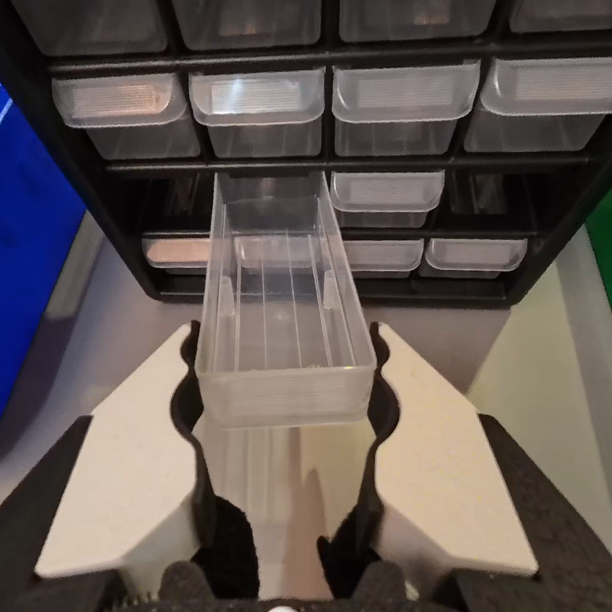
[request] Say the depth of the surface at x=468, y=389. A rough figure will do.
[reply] about 25cm
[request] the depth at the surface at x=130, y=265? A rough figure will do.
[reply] about 26cm
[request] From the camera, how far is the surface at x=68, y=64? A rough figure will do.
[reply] about 17cm
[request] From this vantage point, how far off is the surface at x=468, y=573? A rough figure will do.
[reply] about 6cm
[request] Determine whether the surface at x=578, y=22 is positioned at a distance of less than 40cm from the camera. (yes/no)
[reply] yes
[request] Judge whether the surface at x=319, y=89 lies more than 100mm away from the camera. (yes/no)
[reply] yes
